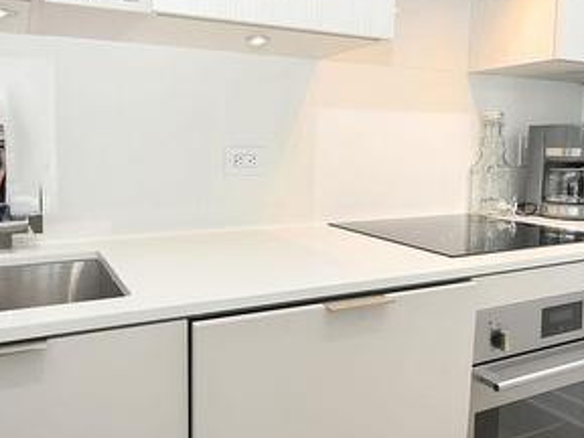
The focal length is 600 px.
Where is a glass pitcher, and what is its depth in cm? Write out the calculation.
Location: (493, 173)
Edges: (491, 112), (493, 215)
Size in the image = √((493 - 491)² + (215 - 112)²) = 103 px
Real size ≈ 32.3 cm
Depth = focal length · real size / size in the image = 600 · 32.3 / 103 = 188.2 cm
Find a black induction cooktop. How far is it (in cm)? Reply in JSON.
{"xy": [467, 234], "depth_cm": 149.6}
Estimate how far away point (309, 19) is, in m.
1.23
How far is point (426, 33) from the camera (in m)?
1.77
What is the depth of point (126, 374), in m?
0.91
